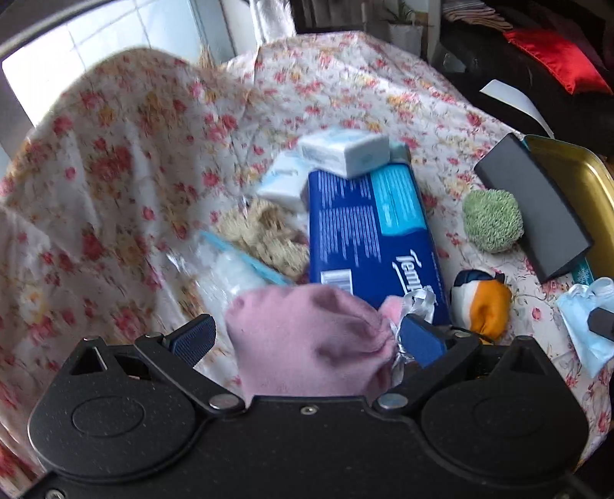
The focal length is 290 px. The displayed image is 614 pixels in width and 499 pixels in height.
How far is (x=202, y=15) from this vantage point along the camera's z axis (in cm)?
86.1

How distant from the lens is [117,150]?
0.229 m

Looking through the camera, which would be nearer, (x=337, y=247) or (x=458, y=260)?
(x=337, y=247)

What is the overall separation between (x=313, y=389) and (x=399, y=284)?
9.4cm

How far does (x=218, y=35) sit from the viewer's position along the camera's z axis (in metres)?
0.951

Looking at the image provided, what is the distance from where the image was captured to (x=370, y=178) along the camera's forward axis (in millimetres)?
229

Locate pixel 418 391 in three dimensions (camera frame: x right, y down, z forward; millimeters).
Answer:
(27, 35, 61)

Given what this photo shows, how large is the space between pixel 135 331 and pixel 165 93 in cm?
30.6

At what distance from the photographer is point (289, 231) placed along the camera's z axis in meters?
0.260

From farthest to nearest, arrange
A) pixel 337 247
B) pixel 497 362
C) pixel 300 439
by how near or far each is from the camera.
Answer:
pixel 337 247 > pixel 497 362 > pixel 300 439

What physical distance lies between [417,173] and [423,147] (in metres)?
0.054

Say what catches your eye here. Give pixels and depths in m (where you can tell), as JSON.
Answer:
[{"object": "flower-clothed tabletop", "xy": [161, 127], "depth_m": 0.292}, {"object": "pink pouch", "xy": [307, 338], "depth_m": 0.117}, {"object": "blue Tempo tissue pack", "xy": [368, 230], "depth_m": 0.201}, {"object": "small white tissue pack", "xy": [344, 152], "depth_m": 0.205}, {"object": "clear plastic bag", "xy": [230, 269]}]

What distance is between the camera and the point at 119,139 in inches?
9.19

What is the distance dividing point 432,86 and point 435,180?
263 mm

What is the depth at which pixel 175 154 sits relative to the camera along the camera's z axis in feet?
0.992

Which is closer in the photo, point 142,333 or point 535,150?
point 142,333

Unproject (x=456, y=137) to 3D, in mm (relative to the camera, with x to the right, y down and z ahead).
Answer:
(200, -154, 332)

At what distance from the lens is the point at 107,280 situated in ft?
0.653
